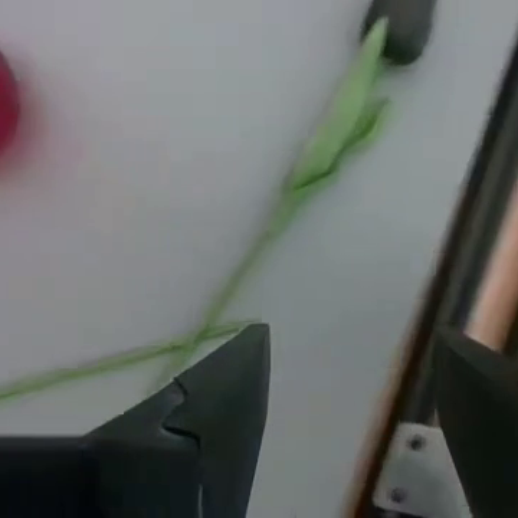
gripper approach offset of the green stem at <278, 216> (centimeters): 13.3
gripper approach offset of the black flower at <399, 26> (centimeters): 15.4
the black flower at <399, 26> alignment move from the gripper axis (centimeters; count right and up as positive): +3.2, +8.4
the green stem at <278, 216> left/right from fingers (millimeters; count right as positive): -27
